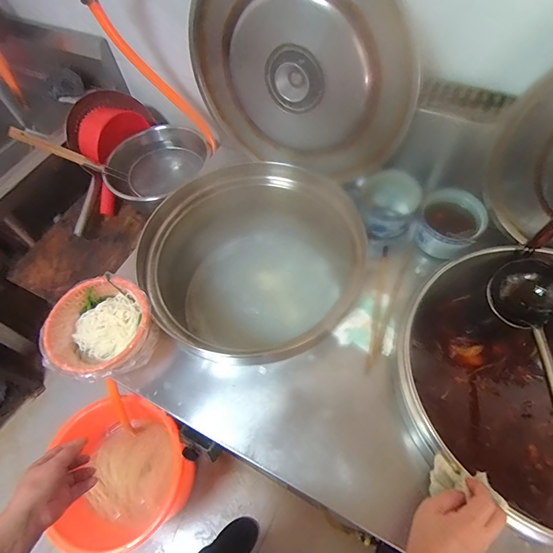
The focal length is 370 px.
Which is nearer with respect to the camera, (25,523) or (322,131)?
(25,523)

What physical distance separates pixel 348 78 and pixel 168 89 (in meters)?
0.71

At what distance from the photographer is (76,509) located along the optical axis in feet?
3.70

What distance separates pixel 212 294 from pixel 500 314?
25.60 inches

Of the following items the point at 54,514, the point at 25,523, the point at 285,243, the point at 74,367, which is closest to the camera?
the point at 25,523

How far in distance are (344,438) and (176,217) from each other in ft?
1.93

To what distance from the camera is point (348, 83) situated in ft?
2.26

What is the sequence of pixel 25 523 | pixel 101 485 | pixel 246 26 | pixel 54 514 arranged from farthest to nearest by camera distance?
1. pixel 101 485
2. pixel 246 26
3. pixel 54 514
4. pixel 25 523

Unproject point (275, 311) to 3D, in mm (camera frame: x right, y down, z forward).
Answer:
(-2, 86, 914)

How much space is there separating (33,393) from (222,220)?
1.31 meters

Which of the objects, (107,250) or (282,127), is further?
(107,250)

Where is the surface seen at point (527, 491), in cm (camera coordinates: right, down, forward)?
(44.3, 38.0, 65.3)

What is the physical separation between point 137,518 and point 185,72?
1.46 metres

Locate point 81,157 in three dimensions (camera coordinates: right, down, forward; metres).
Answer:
(-0.521, -0.319, 0.990)

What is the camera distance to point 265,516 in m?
1.25

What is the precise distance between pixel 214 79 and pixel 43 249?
2.200ft

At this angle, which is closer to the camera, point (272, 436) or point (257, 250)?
point (272, 436)

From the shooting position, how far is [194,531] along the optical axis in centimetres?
126.9

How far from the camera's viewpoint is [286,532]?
1.23 meters

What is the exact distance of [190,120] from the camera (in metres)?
1.33

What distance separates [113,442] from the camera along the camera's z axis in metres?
1.26

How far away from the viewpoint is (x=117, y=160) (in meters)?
1.10

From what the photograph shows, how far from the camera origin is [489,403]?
74.5cm
